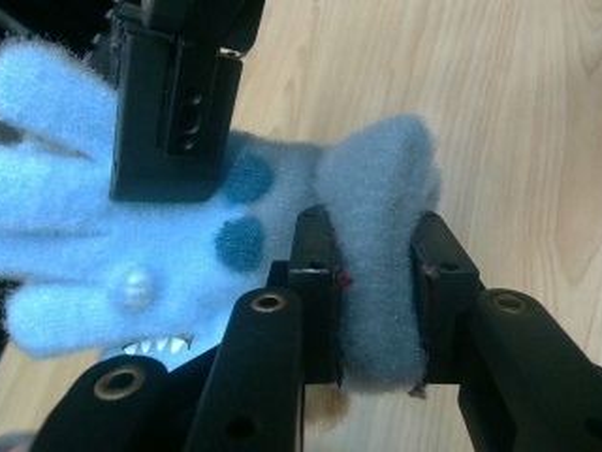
Depth of the spot at 91,98 from the viewer?
A. 10.1cm
B. 5.3cm
=> A.
how far away is the spot at 345,162 from the camera in this shot
A. 5.2cm
B. 9.4cm
C. 1.6cm
D. 2.9cm
=> B.
For this image, is the camera closer to the spot at 269,76 or not, when compared with the spot at 461,185?
A. No
B. Yes
=> A.
Estimate depth: the spot at 47,115.
A. 4.7cm
B. 9.9cm
=> B.
How far is the spot at 443,289 away from the spot at 47,115?
A. 16.2cm
B. 9.6cm
=> B.
Estimate the distance between the camera and the spot at 443,289.
A. 14.6cm
B. 21.3cm
C. 6.9cm
D. 10.1cm
=> C.
Please report the distance between the lens and the spot at 533,343.
A. 3.2cm
B. 10.5cm
C. 5.8cm
=> C.
